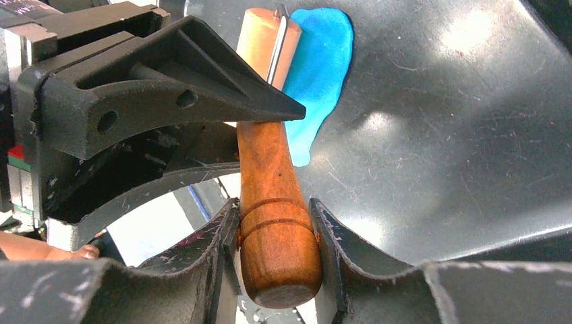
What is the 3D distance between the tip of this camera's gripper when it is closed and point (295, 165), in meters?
0.12

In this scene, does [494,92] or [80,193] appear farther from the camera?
[494,92]

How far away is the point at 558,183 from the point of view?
147mm

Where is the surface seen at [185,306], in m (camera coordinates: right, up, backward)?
(-0.019, -0.027, -0.054)

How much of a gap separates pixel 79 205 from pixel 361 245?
0.355ft

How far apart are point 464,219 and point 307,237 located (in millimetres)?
130

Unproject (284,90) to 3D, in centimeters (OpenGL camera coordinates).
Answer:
(-0.1, 6.1, -24.2)

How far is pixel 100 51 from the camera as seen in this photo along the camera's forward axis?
0.09m

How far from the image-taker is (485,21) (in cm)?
14.6

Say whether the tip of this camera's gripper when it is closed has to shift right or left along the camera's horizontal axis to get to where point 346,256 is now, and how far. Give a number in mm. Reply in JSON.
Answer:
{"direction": "right", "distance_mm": 20}

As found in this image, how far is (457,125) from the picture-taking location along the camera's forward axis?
6.62 inches

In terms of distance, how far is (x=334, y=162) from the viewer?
23.4cm

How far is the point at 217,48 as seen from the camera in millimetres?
154

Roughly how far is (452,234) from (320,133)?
0.12m

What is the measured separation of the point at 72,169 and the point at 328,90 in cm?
16.4

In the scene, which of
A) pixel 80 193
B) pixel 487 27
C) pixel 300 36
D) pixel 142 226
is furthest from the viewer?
pixel 142 226

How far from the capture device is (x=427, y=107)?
6.94 inches

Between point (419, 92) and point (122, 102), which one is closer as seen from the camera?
point (122, 102)

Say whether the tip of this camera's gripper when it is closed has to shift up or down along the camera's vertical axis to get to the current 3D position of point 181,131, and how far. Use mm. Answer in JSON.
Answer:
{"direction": "up", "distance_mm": 39}

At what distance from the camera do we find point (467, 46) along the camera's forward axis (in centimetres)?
15.4

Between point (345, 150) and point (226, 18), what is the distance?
0.16 m

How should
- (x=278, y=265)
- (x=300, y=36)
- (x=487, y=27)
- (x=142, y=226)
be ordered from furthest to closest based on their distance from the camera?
(x=142, y=226) > (x=300, y=36) > (x=487, y=27) > (x=278, y=265)

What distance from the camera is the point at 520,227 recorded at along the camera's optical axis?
0.16 meters

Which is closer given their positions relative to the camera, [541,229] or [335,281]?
[335,281]

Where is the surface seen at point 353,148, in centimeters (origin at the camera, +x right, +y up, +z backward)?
(5.0, 1.2, -21.8)

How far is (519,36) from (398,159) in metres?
0.09

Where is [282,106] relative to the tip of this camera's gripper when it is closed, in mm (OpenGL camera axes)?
(2, 52, -11)
